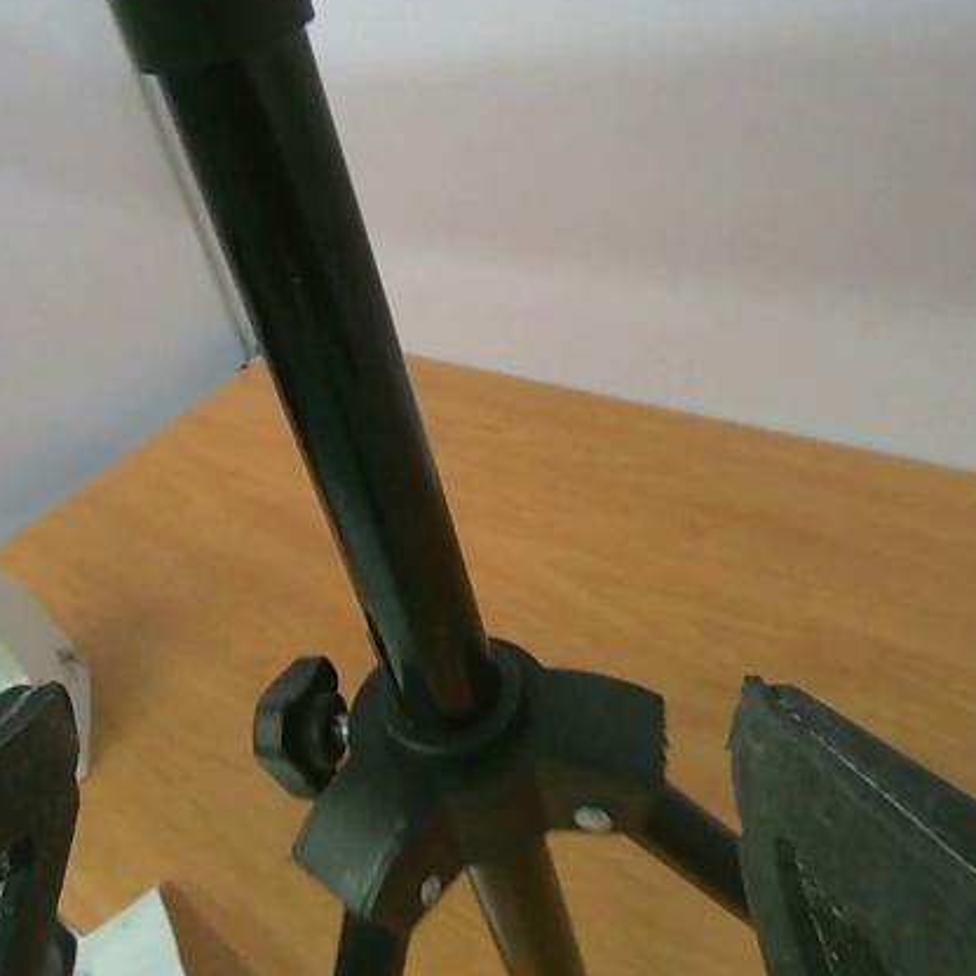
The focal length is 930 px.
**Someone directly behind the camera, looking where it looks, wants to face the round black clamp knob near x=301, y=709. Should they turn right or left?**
Left.

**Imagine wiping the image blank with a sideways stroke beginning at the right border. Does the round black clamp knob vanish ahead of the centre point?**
No.

